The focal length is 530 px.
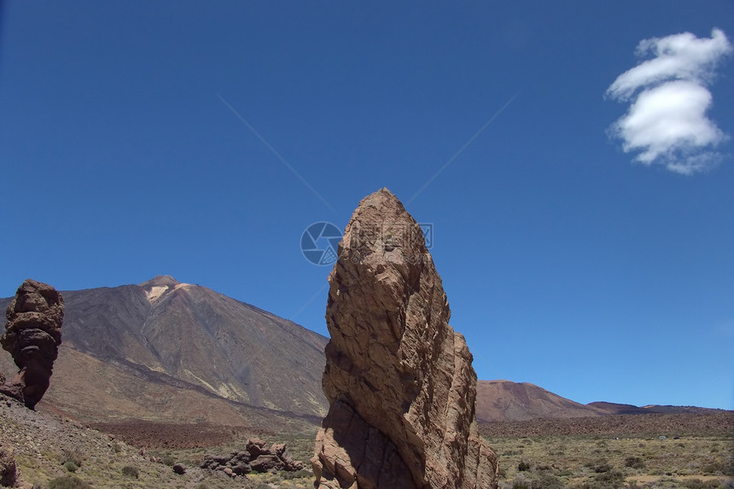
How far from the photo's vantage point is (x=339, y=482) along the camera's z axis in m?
13.4

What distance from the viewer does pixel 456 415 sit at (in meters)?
14.3

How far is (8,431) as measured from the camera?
19.9m

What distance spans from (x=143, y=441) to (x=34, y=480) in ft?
99.7

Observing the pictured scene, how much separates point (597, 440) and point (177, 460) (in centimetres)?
3222

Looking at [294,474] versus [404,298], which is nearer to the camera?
[404,298]

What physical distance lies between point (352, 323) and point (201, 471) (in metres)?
19.7

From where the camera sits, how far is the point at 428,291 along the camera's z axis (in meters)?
15.1

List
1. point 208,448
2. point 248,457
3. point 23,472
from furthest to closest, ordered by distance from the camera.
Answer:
point 208,448 → point 248,457 → point 23,472

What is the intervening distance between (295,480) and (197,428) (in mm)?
46634

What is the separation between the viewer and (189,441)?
5041 centimetres

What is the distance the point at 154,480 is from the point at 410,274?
16.9 meters

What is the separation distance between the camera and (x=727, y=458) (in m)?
26.0

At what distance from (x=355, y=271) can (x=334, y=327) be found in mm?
1910

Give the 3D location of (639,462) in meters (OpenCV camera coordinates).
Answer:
(14.17, 11.36, 27.48)

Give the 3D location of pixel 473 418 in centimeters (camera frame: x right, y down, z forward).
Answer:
(325, 533, 1619)

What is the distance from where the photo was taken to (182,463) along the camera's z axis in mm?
29984

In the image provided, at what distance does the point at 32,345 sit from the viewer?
2531 centimetres

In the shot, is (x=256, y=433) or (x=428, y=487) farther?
(x=256, y=433)

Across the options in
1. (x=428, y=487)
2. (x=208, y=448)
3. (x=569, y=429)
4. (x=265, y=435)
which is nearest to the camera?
(x=428, y=487)

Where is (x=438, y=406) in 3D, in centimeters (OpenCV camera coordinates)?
(190, 432, 1409)

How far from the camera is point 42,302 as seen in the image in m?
25.9
